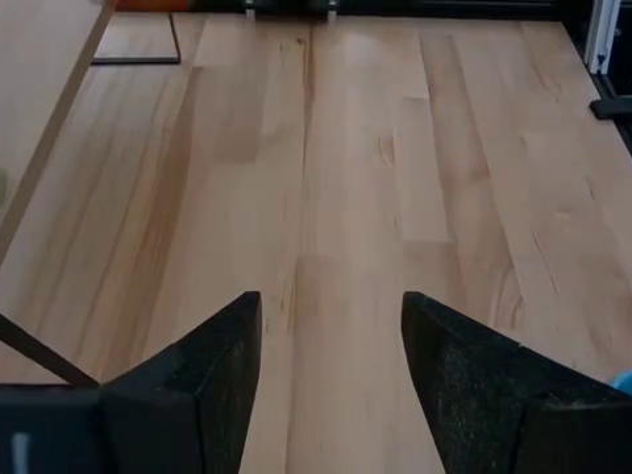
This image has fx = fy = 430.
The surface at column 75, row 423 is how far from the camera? About 33 millimeters.
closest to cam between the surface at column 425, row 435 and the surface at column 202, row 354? Looks like the surface at column 202, row 354.
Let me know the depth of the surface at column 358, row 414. 299 millimeters or so.
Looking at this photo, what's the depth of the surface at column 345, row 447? Maybe 287 millimeters.
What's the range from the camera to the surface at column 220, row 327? The depth is 82 millimeters.
